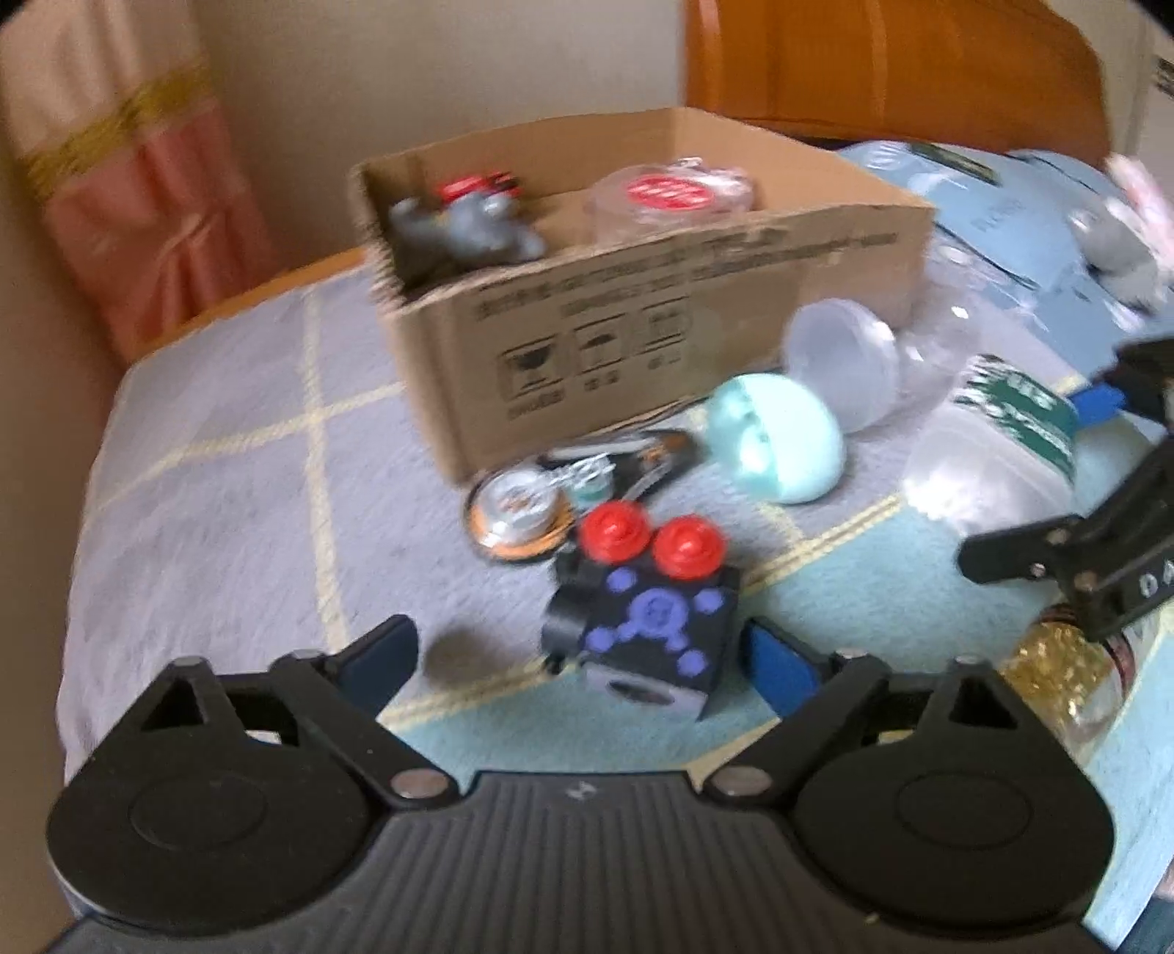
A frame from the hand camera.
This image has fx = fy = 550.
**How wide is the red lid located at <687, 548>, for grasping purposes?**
About 0.8 inches.

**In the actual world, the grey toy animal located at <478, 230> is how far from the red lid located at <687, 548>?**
About 7.7 inches.

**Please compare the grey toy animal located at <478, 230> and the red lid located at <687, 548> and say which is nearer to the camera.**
The red lid.

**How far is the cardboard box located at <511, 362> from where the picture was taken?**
About 6.5 inches.

